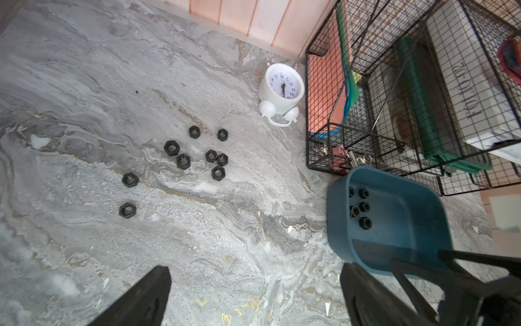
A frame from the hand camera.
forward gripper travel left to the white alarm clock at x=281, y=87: 33.3 centimetres
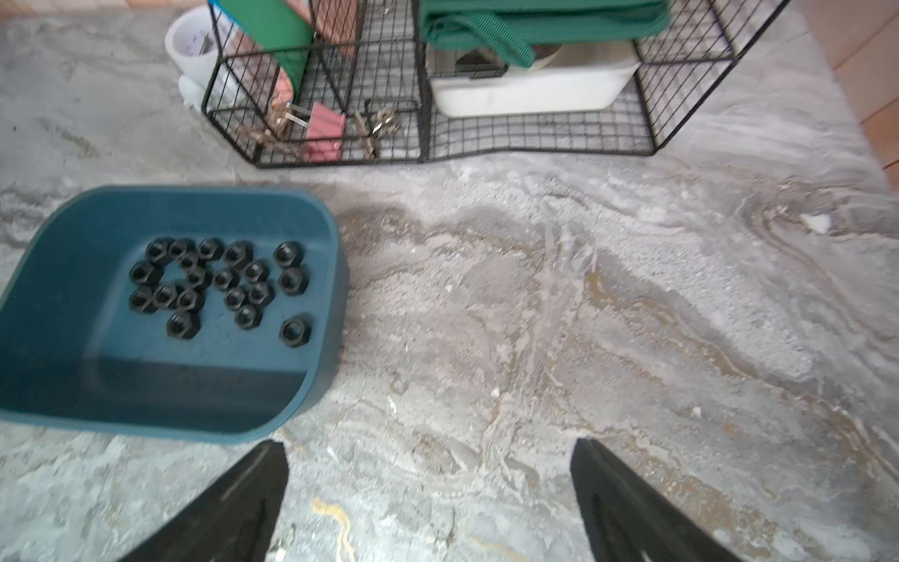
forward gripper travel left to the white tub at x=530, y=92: 26.1 centimetres
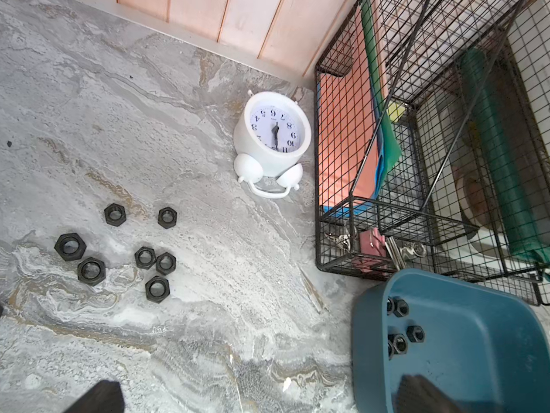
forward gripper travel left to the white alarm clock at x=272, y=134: 28.9 centimetres
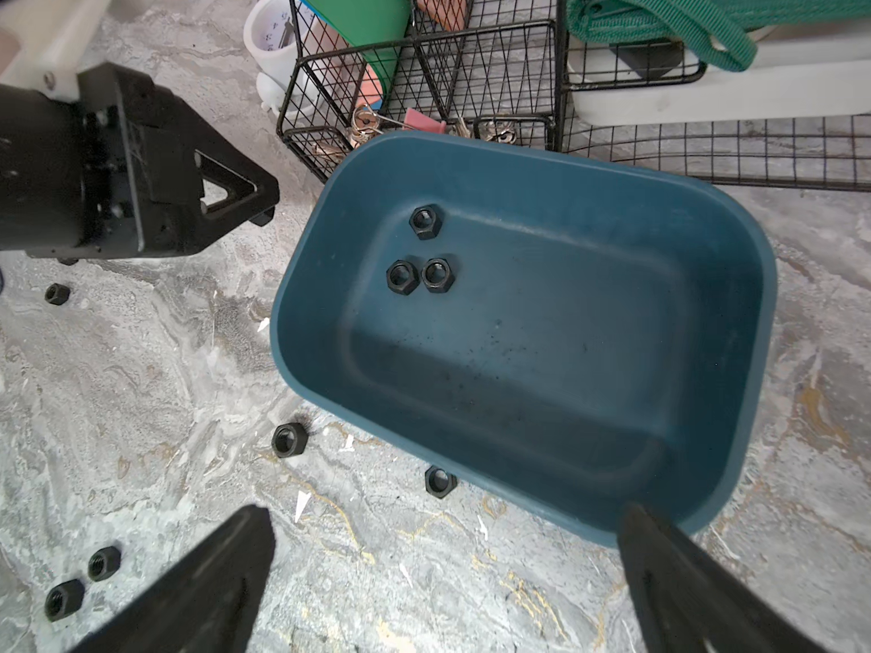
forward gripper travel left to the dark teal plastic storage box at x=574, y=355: 14.3 centimetres
